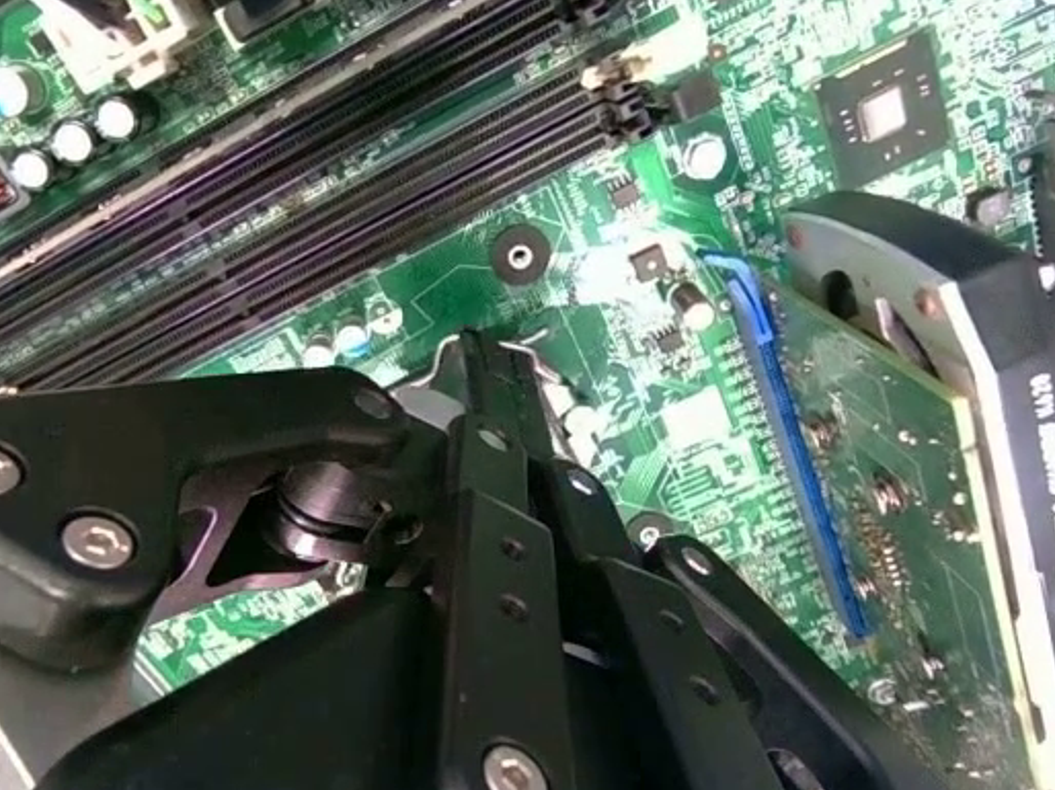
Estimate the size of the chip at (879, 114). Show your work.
Physical span: about 2.1 cm
Edges: (829, 138), (938, 86)
Span in the image = sqrt((938 - 829)^2 + (138 - 86)^2) = 121 px
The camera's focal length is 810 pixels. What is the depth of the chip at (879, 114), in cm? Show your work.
Depth = focal length * physical span / span in the image = 810 * 2.1 / 121 = 14.1 cm
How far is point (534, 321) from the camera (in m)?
0.17
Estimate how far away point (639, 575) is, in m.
0.10
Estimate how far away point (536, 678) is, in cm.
7.6
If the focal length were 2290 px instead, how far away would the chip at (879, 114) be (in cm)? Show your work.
Depth = focal length * physical span / span in the image = 2290 * 2.1 / 121 = 39.7 cm
